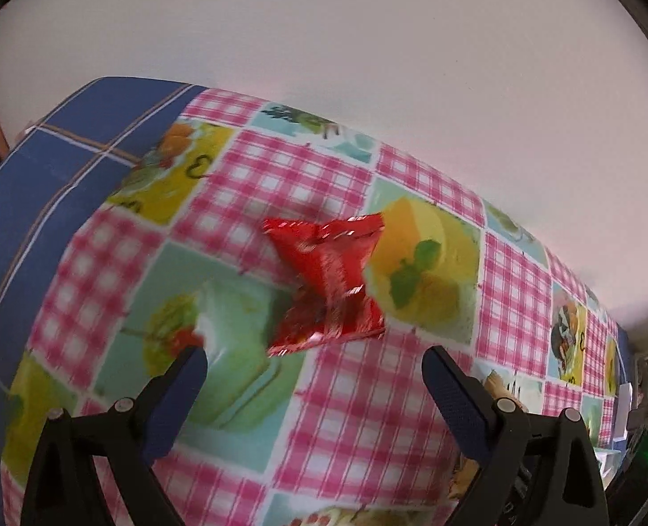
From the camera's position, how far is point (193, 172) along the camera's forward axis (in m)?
0.197

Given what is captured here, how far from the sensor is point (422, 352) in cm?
17.9

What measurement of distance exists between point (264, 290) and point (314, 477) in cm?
12.2

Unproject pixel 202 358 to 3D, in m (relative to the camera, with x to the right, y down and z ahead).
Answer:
(-0.050, 0.040, 0.101)

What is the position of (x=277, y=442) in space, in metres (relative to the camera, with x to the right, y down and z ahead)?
(-0.026, 0.102, 0.130)

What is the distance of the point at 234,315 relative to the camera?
158 millimetres

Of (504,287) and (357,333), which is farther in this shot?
(504,287)

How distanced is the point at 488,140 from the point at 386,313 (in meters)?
0.197

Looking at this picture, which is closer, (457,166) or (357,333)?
(357,333)

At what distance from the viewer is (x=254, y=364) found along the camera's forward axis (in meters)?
0.149

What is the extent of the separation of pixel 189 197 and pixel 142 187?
0.045 m

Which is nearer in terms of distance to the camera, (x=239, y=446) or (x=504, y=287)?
(x=239, y=446)

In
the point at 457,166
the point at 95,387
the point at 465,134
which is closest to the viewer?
the point at 95,387

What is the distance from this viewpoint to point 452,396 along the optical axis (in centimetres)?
8.1

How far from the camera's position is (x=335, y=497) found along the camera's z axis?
120mm

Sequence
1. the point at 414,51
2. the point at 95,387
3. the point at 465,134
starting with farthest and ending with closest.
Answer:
the point at 465,134 > the point at 414,51 > the point at 95,387

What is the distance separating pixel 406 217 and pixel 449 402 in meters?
0.166

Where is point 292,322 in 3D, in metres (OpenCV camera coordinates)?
(-0.017, 0.033, 0.147)

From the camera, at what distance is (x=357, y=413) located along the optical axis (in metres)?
0.150

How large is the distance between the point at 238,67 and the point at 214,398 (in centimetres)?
30.2

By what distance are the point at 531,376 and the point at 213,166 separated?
1.156ft

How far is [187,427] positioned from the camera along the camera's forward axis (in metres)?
0.120

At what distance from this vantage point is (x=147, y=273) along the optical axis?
152mm
